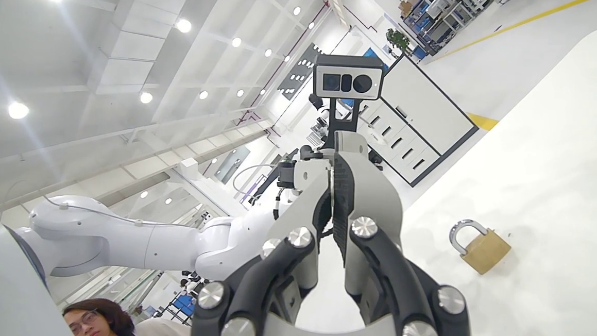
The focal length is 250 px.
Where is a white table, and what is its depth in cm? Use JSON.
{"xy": [554, 158], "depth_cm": 28.6}
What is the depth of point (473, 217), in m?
0.34
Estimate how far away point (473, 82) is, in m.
3.07
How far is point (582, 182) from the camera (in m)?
0.23
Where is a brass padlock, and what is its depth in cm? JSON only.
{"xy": [479, 243], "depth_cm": 26.3}
